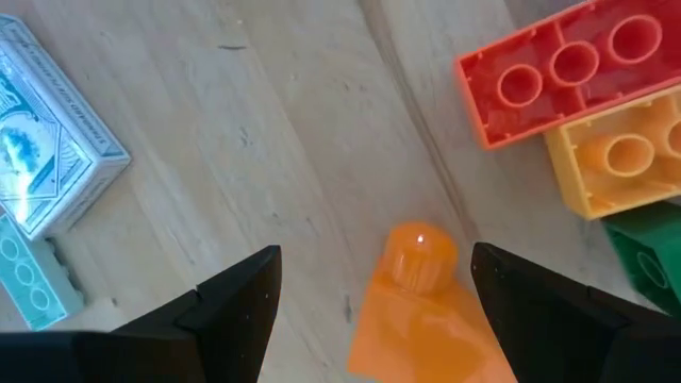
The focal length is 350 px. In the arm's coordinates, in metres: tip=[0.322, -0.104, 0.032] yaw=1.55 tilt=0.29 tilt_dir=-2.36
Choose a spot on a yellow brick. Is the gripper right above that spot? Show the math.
Yellow brick: at (623, 160)
Where the gripper would land: (386, 226)
Error right in the image ~ 0.074 m
Error up in the image ~ 0.031 m
Image right, in the arm's axes = (cos(yaw), sin(yaw)) = (cos(1.55), sin(1.55)) = (0.021, 1.000)
Image up, in the arm's axes = (-sin(yaw), cos(yaw)) = (-1.000, 0.021)
Move = error right * image right + error up * image up = 0.074 * (0.021, 1.000) + 0.031 * (-1.000, 0.021) = (-0.029, 0.075) m
Goal = tip + move = (0.322, -0.104) + (-0.029, 0.075) = (0.293, -0.029) m
Distance to move = sqrt((-0.029)**2 + 0.075**2) = 0.080 m
Lined up (within 0.02 m)? 0.080 >= 0.02, so no
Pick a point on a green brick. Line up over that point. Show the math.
Green brick: at (649, 255)
Where the gripper would land: (386, 226)
Error right in the image ~ 0.086 m
Error up in the image ~ 0.000 m
Image right, in the arm's axes = (cos(yaw), sin(yaw)) = (cos(1.55), sin(1.55)) = (0.021, 1.000)
Image up, in the arm's axes = (-sin(yaw), cos(yaw)) = (-1.000, 0.021)
Move = error right * image right + error up * image up = 0.086 * (0.021, 1.000) + 0.000 * (-1.000, 0.021) = (0.002, 0.086) m
Goal = tip + move = (0.322, -0.104) + (0.002, 0.086) = (0.324, -0.018) m
Distance to move = sqrt(0.002**2 + 0.086**2) = 0.086 m
Already lined up (within 0.02 m)? 0.086 >= 0.02, so no
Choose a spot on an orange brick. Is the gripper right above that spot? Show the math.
Orange brick: at (420, 303)
Where the gripper would land: (386, 226)
Error right in the image ~ 0.015 m
Error up in the image ~ -0.019 m
Image right, in the arm's axes = (cos(yaw), sin(yaw)) = (cos(1.55), sin(1.55)) = (0.021, 1.000)
Image up, in the arm's axes = (-sin(yaw), cos(yaw)) = (-1.000, 0.021)
Move = error right * image right + error up * image up = 0.015 * (0.021, 1.000) + (-0.019) * (-1.000, 0.021) = (0.019, 0.015) m
Goal = tip + move = (0.322, -0.104) + (0.019, 0.015) = (0.341, -0.089) m
Distance to move = sqrt(0.019**2 + 0.015**2) = 0.024 m
Lined up (within 0.02 m)? 0.024 >= 0.02, so no
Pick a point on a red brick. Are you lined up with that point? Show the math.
Red brick: at (564, 69)
Where the gripper would land: (386, 226)
Error right in the image ~ 0.056 m
Error up in the image ~ 0.058 m
Image right, in the arm's axes = (cos(yaw), sin(yaw)) = (cos(1.55), sin(1.55)) = (0.021, 1.000)
Image up, in the arm's axes = (-sin(yaw), cos(yaw)) = (-1.000, 0.021)
Move = error right * image right + error up * image up = 0.056 * (0.021, 1.000) + 0.058 * (-1.000, 0.021) = (-0.057, 0.057) m
Goal = tip + move = (0.322, -0.104) + (-0.057, 0.057) = (0.265, -0.047) m
Distance to move = sqrt((-0.057)**2 + 0.057**2) = 0.081 m
Lined up (within 0.02 m)? 0.081 >= 0.02, so no
